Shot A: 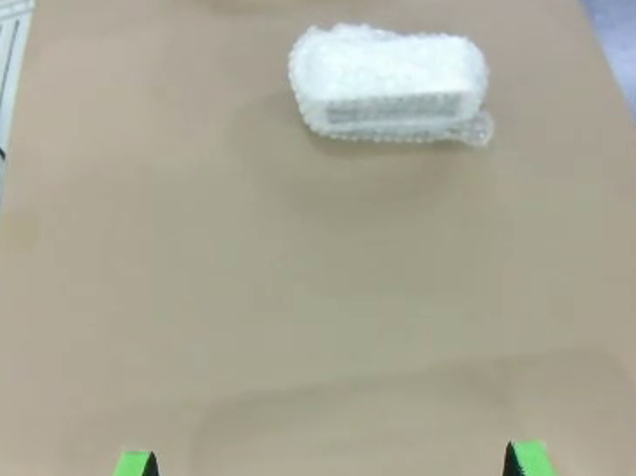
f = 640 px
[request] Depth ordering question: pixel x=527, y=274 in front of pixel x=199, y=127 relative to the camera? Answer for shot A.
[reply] Yes.
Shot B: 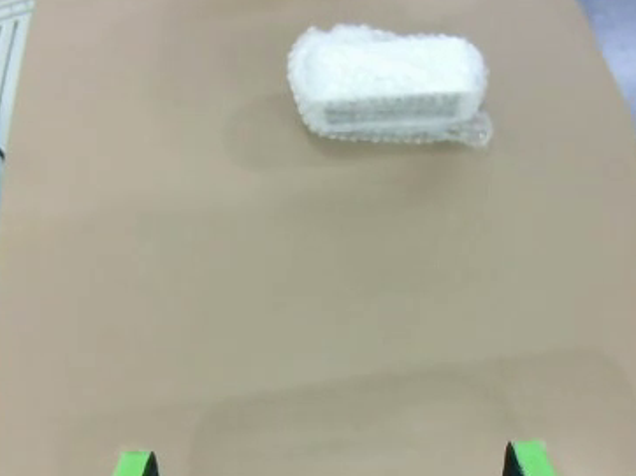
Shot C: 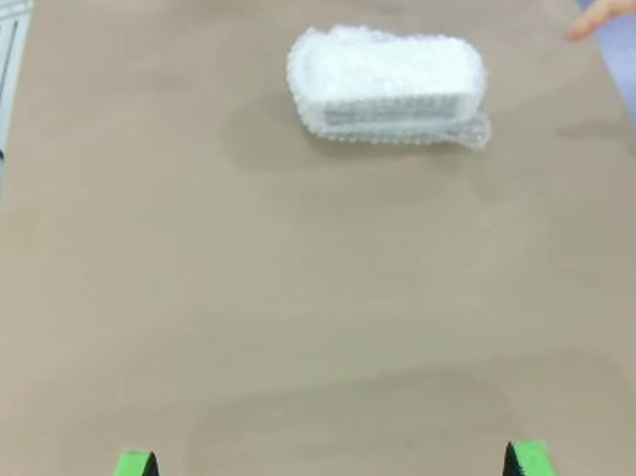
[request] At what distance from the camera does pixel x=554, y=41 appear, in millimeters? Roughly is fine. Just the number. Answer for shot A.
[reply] 590
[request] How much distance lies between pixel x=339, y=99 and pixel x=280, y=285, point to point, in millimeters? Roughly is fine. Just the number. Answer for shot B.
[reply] 152
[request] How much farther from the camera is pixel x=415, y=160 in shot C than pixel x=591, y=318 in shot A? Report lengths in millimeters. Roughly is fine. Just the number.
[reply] 75
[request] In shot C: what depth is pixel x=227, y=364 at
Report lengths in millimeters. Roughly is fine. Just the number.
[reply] 475
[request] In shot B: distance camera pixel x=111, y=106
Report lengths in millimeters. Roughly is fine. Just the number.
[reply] 594
